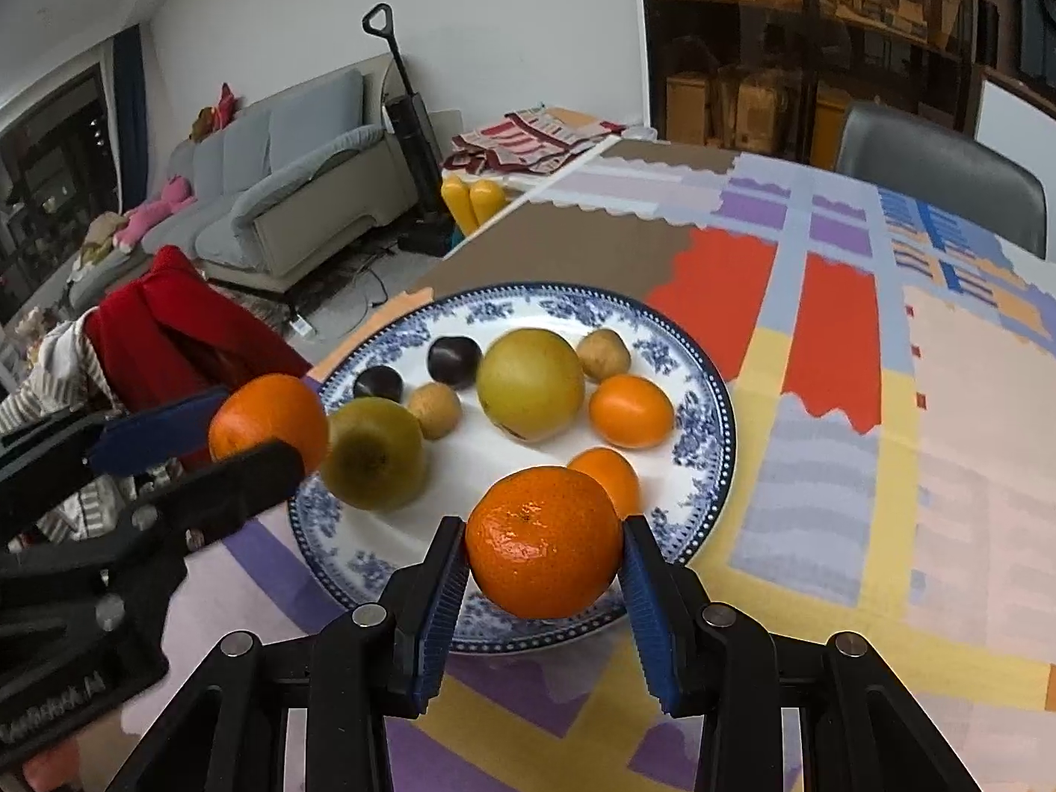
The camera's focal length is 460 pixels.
Prompt: What does the yellow pear measure across (mm)?
Response: 46

Prompt: Which has the larger depth value, the red garment or the green apple?
Response: red garment

Prompt: Now find how far the yellow pear located at (530, 384) is from the green apple located at (376, 453). In mm, please.
Response: 68

